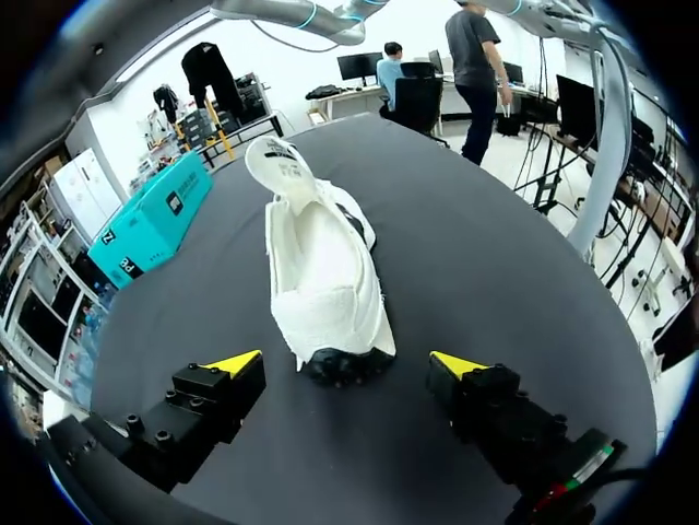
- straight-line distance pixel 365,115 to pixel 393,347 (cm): 97.0
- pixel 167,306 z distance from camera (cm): 31.1
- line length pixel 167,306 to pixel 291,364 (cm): 27.9
